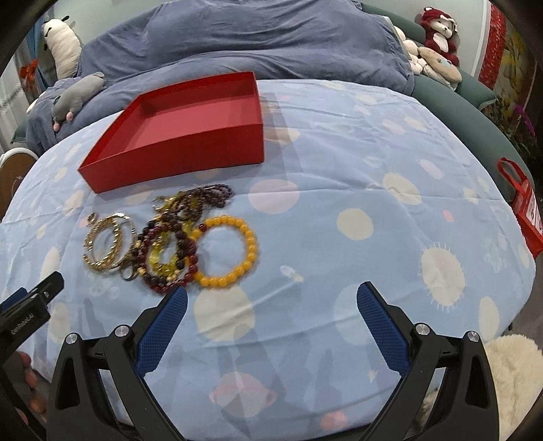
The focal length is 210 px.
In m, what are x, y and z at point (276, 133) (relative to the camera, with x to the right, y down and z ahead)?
(0.005, -0.126, 0.261)

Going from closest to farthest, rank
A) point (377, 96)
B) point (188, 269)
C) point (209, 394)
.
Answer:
1. point (209, 394)
2. point (188, 269)
3. point (377, 96)

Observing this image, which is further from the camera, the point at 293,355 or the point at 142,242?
the point at 142,242

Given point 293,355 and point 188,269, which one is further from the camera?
point 188,269

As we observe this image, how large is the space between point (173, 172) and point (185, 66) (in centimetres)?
90.0

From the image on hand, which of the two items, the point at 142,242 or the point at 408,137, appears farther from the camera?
the point at 408,137

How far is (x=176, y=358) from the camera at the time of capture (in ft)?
0.39

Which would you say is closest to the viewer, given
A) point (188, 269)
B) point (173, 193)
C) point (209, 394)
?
point (209, 394)

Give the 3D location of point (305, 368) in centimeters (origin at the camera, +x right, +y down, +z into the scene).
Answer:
(2.2, 9.4, 11.8)

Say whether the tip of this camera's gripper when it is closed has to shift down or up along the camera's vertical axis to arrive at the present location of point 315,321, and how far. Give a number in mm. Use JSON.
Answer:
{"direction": "down", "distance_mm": 29}

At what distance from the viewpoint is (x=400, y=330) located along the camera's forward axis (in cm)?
6.4

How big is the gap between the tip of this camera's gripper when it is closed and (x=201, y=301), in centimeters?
6.0

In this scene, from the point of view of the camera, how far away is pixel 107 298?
5.54 inches

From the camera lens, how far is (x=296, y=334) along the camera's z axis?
132 millimetres

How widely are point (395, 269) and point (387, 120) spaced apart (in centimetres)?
29.5

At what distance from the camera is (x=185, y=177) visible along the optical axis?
218 millimetres

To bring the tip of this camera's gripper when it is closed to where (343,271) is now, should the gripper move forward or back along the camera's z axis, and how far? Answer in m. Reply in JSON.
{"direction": "forward", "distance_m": 0.028}

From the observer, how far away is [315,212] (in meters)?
0.19

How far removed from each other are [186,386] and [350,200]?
21.3 cm

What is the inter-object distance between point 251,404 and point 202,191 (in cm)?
18.3

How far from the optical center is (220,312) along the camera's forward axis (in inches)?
5.57

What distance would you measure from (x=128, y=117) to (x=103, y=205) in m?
0.20

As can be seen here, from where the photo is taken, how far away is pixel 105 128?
33.9cm

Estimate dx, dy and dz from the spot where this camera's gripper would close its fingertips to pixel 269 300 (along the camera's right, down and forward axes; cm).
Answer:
(-0.3, 1.6, 1.7)

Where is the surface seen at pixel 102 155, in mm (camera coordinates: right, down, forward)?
(-249, -107, 219)

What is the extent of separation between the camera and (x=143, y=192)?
208mm
